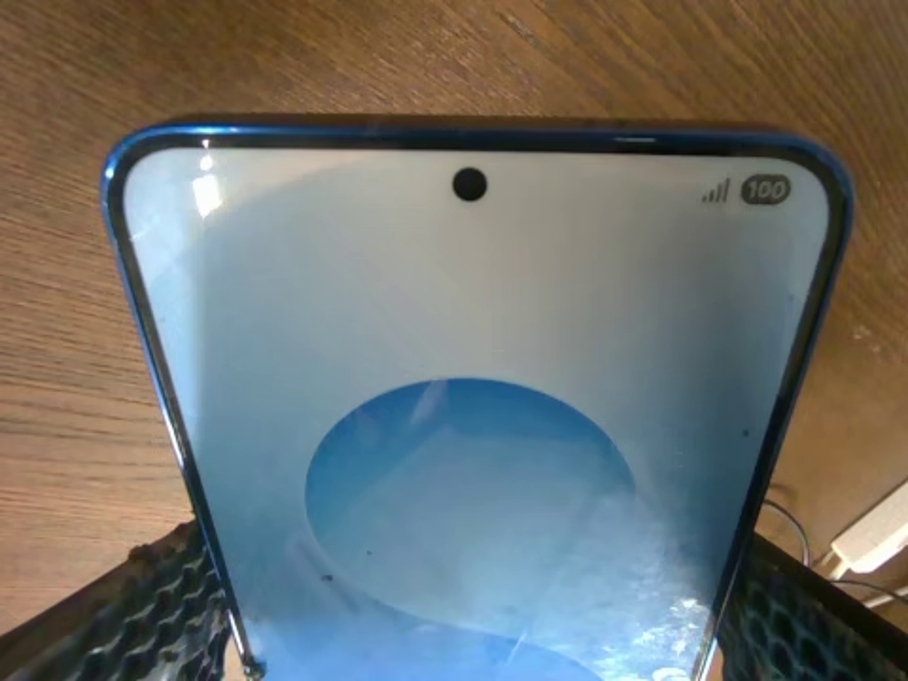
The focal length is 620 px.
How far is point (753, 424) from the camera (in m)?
0.073
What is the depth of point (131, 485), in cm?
19.6
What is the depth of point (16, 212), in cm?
13.6
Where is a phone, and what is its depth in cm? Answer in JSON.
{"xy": [477, 314], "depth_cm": 6.8}
